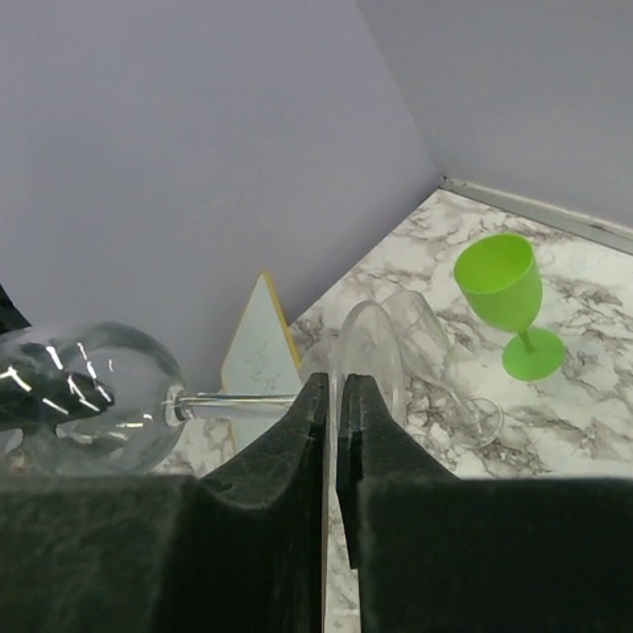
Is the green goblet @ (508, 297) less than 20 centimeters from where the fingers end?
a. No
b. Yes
a

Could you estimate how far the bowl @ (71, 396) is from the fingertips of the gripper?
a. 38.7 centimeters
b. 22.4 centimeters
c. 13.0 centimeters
c

